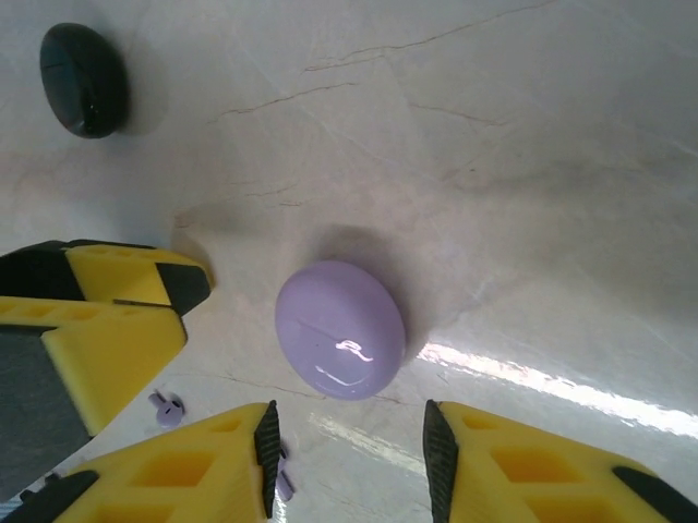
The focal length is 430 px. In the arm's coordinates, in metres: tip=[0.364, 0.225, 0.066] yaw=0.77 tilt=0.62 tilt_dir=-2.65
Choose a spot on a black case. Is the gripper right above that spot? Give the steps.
Black case: at (85, 78)
Going straight down, the gripper lands at: (448, 329)
Error right in the image ~ -0.163 m
Error up in the image ~ 0.085 m
Image right, in the arm's axes = (cos(yaw), sin(yaw)) = (cos(0.77), sin(0.77)) = (0.718, 0.696)
Image up, in the arm's axes = (-sin(yaw), cos(yaw)) = (-0.696, 0.718)
Move = error right * image right + error up * image up = -0.163 * (0.718, 0.696) + 0.085 * (-0.696, 0.718) = (-0.176, -0.052) m
New position = tip + move = (0.364, 0.225) + (-0.176, -0.052) = (0.188, 0.173) m
Length of the move = sqrt((-0.176)**2 + (-0.052)**2) = 0.184 m
Lined up (within 0.02 m)? 0.184 >= 0.02, so no
